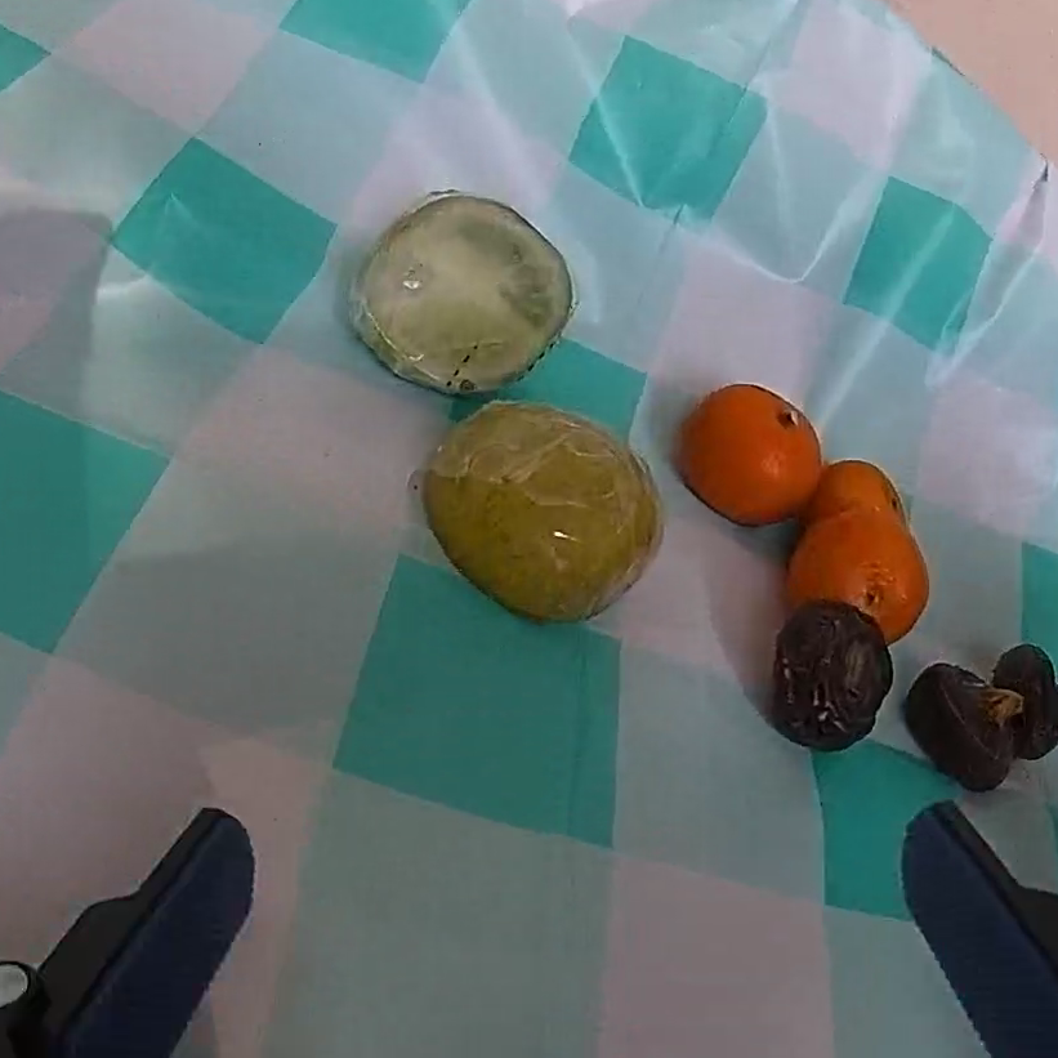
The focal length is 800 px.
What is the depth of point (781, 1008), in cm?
14.7
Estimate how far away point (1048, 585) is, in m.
0.289
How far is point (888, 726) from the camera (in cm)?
22.4
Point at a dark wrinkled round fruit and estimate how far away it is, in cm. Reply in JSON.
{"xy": [830, 679], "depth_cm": 18.9}
